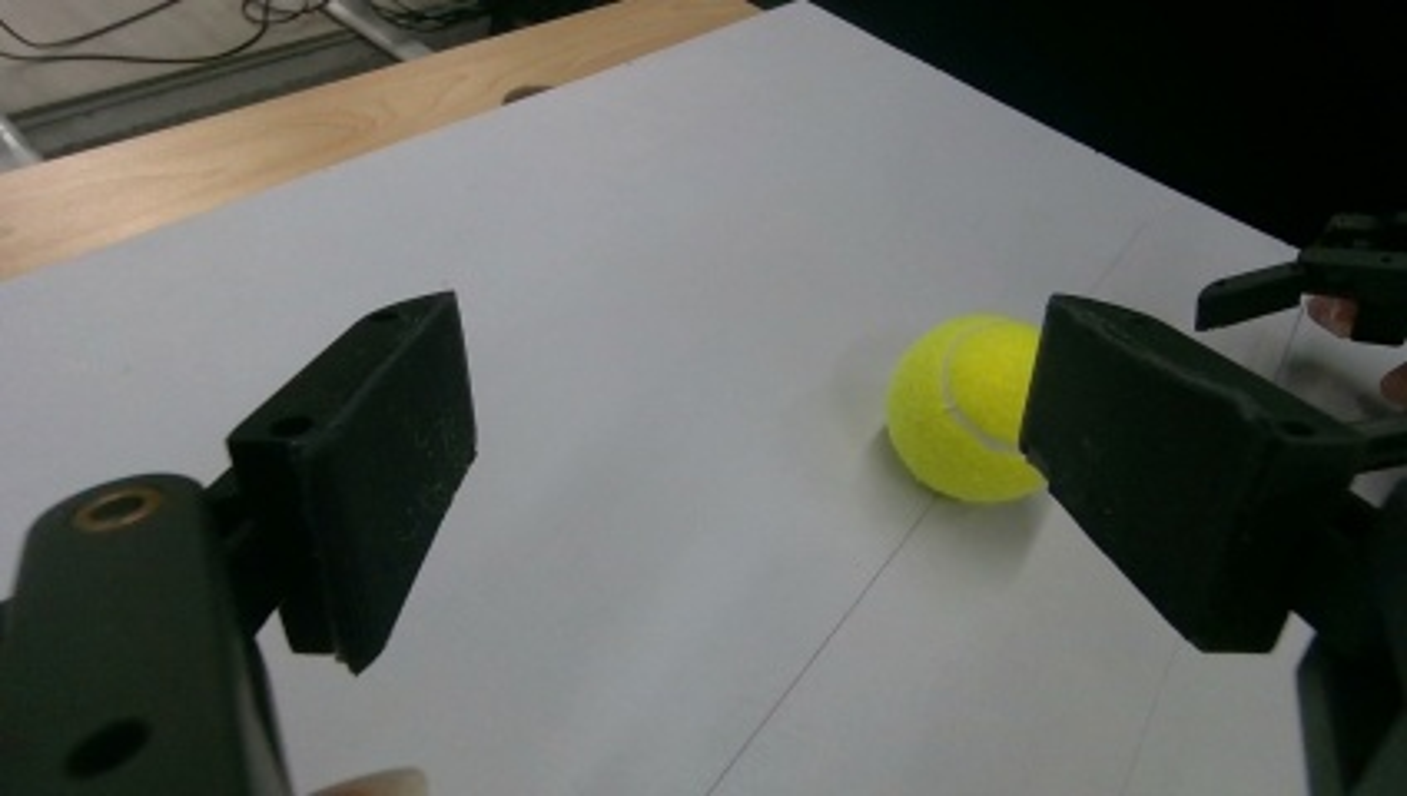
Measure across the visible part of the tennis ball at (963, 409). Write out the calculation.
Actual size: about 6.3 cm
Edge pixels: (959, 316), (967, 499)
Apparent size = sqrt((967 - 959)^2 + (499 - 316)^2) = 183 px
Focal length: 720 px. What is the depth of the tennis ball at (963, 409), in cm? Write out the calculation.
Depth = focal length * actual size / apparent size = 720 * 6.3 / 183 = 24.8 cm
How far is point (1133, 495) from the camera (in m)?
0.085
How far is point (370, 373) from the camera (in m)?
0.079
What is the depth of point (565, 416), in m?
0.266
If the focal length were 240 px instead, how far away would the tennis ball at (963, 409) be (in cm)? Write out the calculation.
Depth = focal length * actual size / apparent size = 240 * 6.3 / 183 = 8.3 cm
